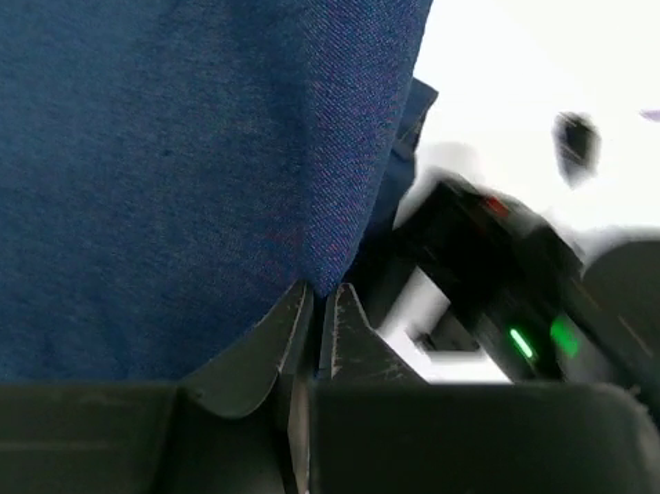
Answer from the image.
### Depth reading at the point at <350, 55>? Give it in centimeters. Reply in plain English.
The distance between the camera and the point at <350, 55> comes out to 13.9cm.

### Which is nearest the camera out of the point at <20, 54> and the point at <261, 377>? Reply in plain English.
The nearer to the camera, of the point at <20, 54> and the point at <261, 377>, is the point at <261, 377>.

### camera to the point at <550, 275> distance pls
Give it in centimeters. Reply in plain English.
The z-distance from the camera to the point at <550, 275> is 26.6cm.

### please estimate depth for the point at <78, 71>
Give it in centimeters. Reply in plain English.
The distance from the camera to the point at <78, 71> is 29.3cm.

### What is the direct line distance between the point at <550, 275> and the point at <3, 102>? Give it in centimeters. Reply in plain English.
The distance separating the point at <550, 275> and the point at <3, 102> is roughly 29.8cm.

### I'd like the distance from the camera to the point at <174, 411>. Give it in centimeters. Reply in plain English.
From where the picture was taken, the point at <174, 411> is about 3.7cm away.

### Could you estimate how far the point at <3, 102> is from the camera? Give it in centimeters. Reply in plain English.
The depth of the point at <3, 102> is 28.8cm.

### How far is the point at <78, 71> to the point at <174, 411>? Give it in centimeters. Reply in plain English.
The distance of the point at <78, 71> from the point at <174, 411> is about 30.4cm.

